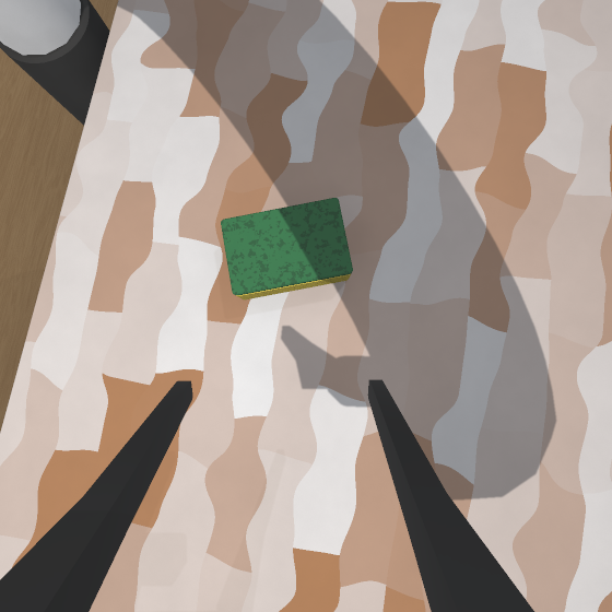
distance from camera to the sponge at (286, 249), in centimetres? 26.0 centimetres
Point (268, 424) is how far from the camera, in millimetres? 281 millimetres
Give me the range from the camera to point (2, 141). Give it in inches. 21.3 inches
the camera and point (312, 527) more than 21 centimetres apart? yes
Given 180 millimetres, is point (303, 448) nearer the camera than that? no
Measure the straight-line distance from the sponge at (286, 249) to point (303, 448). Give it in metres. 0.160 metres
